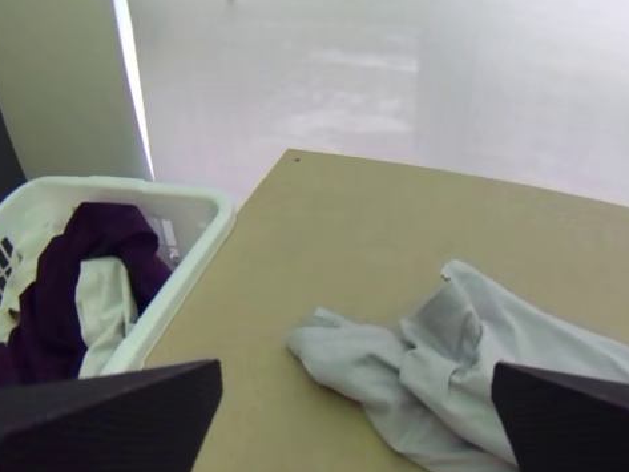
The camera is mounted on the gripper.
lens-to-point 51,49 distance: 83.2 cm
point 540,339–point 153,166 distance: 81.1 cm
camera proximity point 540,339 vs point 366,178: point 540,339
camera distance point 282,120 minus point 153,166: -17.6 cm
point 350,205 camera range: 50.5 cm
